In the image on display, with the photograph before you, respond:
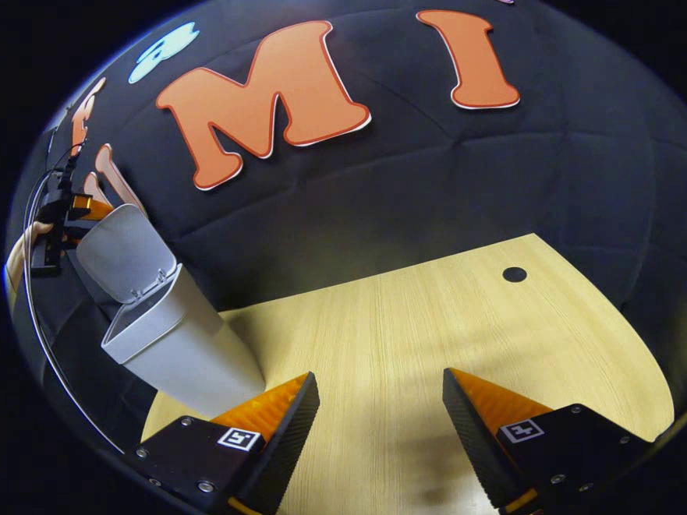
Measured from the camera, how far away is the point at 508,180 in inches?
15.28

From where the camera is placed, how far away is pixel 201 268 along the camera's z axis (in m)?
0.57

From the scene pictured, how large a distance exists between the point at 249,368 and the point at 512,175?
25.80 inches

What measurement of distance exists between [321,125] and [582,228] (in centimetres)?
65.6

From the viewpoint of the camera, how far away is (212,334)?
35.5 centimetres

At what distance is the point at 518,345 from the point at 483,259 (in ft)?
0.78

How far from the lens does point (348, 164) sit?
401mm

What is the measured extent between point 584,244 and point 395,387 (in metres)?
0.62

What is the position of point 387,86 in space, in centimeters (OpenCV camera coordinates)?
(6.0, -30.8, 30.4)

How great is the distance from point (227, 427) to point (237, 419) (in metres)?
0.02

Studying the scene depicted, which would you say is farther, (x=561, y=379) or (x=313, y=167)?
(x=313, y=167)

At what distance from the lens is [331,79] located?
29.8 centimetres

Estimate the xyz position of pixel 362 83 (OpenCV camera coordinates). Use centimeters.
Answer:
(1.9, -31.1, 30.3)

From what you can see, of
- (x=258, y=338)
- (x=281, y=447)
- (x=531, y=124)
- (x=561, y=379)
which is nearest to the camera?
(x=281, y=447)

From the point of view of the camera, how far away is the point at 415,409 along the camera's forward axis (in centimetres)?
26.9

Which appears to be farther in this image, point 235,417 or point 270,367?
point 270,367

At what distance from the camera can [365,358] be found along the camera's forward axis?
38.2 cm

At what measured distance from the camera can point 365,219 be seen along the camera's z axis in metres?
0.47

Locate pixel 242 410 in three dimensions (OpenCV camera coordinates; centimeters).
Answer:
(-5.2, 8.3, 9.4)

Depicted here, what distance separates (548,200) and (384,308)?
452 mm

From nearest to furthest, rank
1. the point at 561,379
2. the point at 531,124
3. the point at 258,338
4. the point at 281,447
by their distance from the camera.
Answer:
the point at 281,447, the point at 561,379, the point at 531,124, the point at 258,338

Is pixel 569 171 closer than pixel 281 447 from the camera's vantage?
No

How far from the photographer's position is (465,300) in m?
0.40
